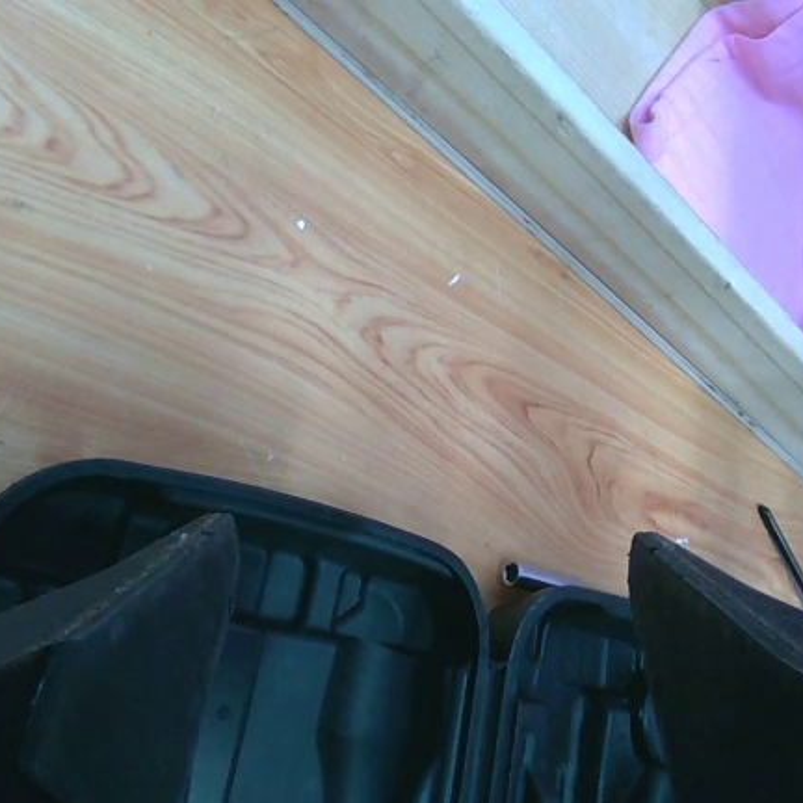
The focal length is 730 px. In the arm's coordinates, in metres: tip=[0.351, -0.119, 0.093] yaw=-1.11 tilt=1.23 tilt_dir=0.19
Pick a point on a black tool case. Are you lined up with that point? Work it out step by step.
Black tool case: at (398, 738)
Where the gripper would land if it went straight down: (274, 567)
Error right in the image ≈ 0.041 m
Error up in the image ≈ -0.047 m
Image right, in the arm's axes = (cos(yaw), sin(yaw)) = (cos(-1.11), sin(-1.11)) = (0.445, -0.896)
Image up, in the arm's axes = (-sin(yaw), cos(yaw)) = (0.896, 0.445)
Move = error right * image right + error up * image up = 0.041 * (0.445, -0.896) + (-0.047) * (0.896, 0.445) = (-0.024, -0.058) m
Goal = tip + move = (0.351, -0.119) + (-0.024, -0.058) = (0.327, -0.177) m
Distance to move = sqrt((-0.024)^2 + (-0.058)^2) = 0.063 m
Lined up (within 0.02 m)? 0.063 >= 0.02, so no
